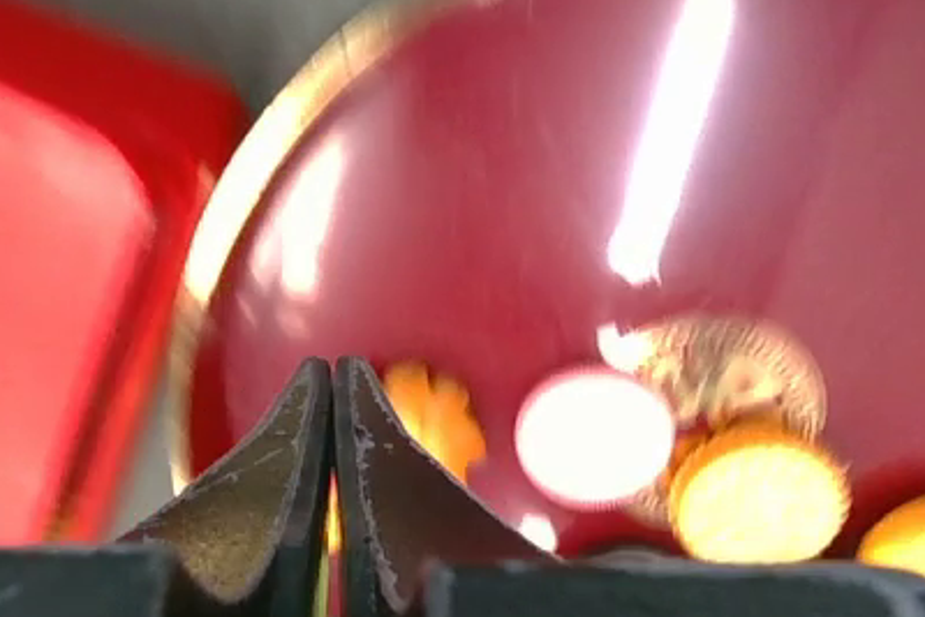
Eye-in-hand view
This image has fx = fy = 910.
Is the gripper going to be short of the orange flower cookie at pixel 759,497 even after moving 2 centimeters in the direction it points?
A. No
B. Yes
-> B
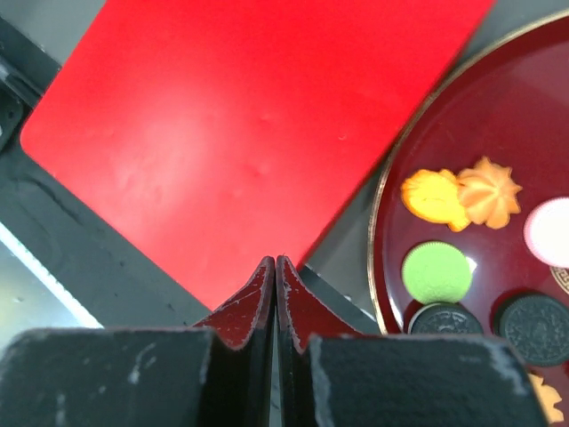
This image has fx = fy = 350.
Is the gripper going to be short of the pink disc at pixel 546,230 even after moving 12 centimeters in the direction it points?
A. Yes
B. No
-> B
